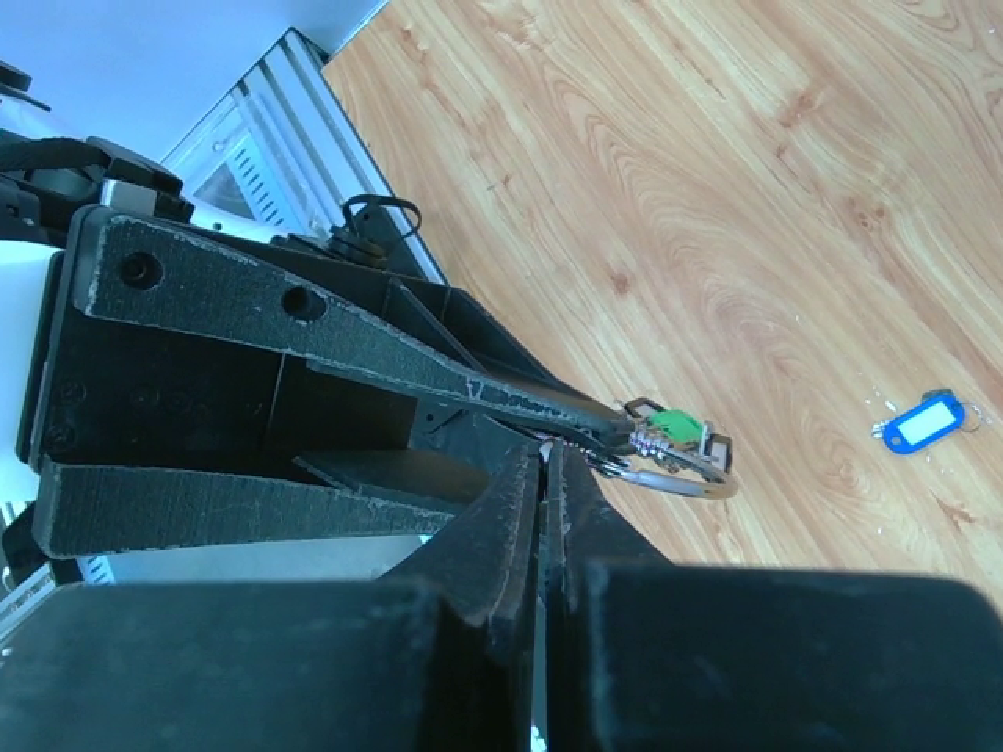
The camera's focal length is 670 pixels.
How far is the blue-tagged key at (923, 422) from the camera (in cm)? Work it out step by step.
Physical size: about 5.1 cm
Edge pixels: (885, 444), (961, 401)
Size in the image = sqrt((961 - 885)^2 + (444 - 401)^2) = 87 px
Depth = focal length * physical size / size in the image = 670 * 5.1 / 87 = 39.3 cm
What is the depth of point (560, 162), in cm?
52.3
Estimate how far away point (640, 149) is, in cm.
49.9
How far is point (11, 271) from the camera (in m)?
0.133
